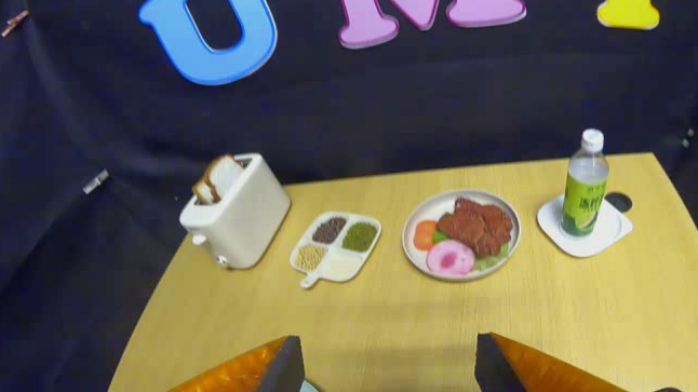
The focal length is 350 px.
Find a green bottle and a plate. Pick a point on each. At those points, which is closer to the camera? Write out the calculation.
Green bottle: pixel (586, 180), depth ≈ 42.5 cm
Plate: pixel (438, 205), depth ≈ 65.8 cm
Comparison: 42.5 < 65.8
Answer: green bottle
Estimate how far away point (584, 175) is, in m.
0.424
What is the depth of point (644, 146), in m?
0.736
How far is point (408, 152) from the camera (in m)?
0.816
